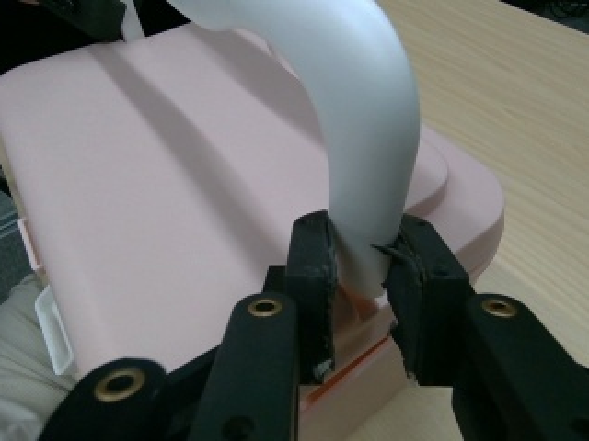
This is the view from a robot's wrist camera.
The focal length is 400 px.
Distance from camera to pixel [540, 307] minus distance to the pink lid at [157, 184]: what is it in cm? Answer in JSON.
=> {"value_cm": 9.4}
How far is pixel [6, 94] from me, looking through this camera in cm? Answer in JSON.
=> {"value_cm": 20.6}
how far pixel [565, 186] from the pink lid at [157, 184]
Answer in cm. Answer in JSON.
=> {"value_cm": 31.7}
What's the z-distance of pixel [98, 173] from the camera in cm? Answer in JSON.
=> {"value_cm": 17.1}
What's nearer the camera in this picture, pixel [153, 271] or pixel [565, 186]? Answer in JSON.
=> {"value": "pixel [153, 271]"}
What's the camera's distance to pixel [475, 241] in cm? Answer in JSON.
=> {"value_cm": 14.7}
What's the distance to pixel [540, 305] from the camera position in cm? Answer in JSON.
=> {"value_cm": 26.1}
